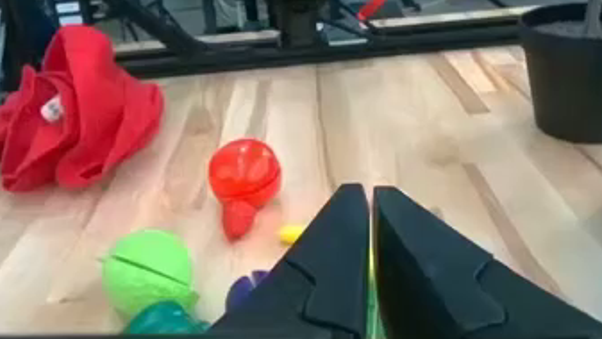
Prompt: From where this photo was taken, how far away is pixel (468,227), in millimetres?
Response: 396 mm.

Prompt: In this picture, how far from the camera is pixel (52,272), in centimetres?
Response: 40.0 cm.

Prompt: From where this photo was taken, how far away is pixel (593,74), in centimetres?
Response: 43.6 cm.

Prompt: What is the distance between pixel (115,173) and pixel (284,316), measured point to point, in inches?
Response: 19.0 in.

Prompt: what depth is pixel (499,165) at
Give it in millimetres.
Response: 465 mm.

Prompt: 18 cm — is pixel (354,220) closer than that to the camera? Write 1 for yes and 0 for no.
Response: 1

